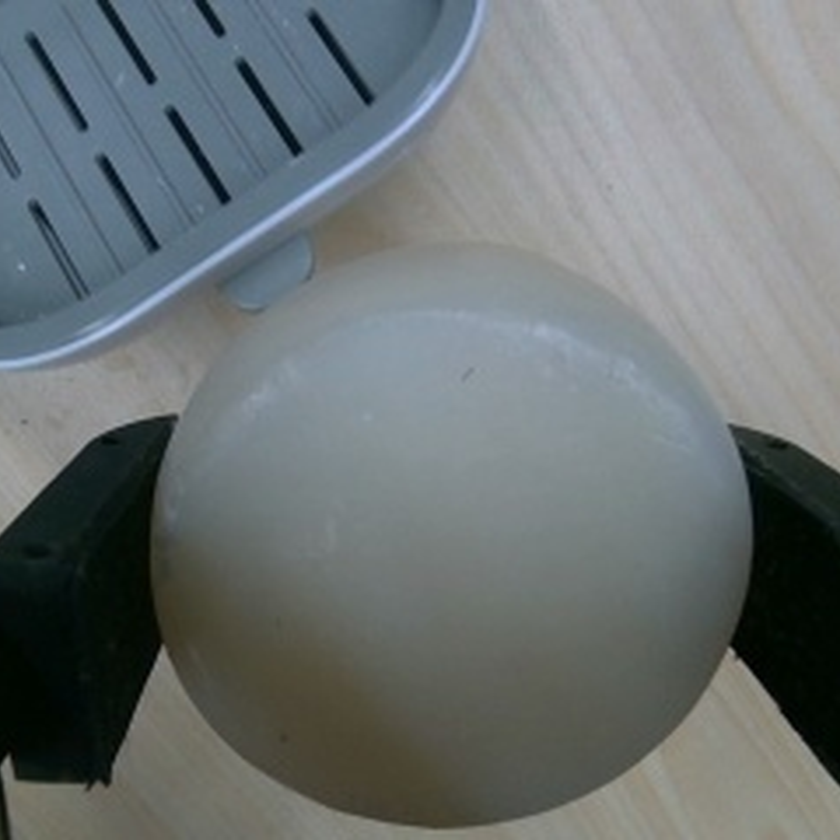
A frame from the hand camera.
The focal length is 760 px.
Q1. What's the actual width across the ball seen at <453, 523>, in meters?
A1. 0.06 m

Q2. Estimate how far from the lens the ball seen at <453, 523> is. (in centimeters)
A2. 7 cm

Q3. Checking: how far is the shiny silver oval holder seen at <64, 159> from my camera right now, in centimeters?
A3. 15 cm

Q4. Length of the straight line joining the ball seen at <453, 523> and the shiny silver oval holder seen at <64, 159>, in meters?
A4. 0.12 m

